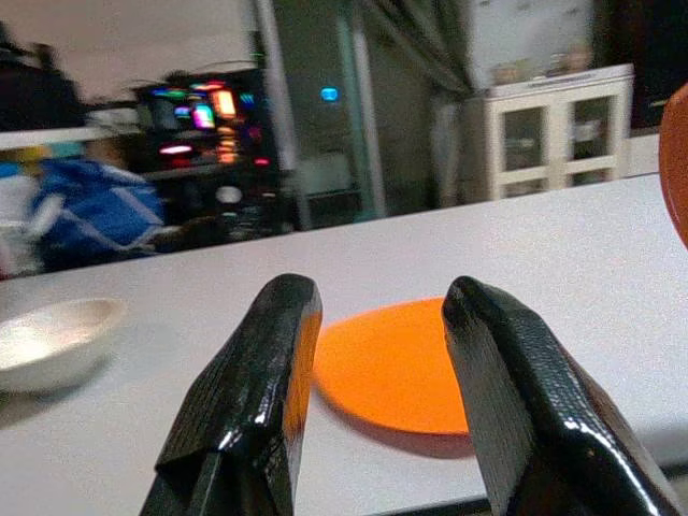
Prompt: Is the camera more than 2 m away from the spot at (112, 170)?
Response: No.

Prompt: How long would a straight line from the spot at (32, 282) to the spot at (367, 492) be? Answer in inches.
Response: Roughly 34.4 in in a straight line.

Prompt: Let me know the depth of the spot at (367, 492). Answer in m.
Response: That's 0.277 m.

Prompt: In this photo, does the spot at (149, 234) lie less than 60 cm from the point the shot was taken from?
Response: No.

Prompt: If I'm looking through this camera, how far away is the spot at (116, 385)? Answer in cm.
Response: Roughly 44.7 cm.

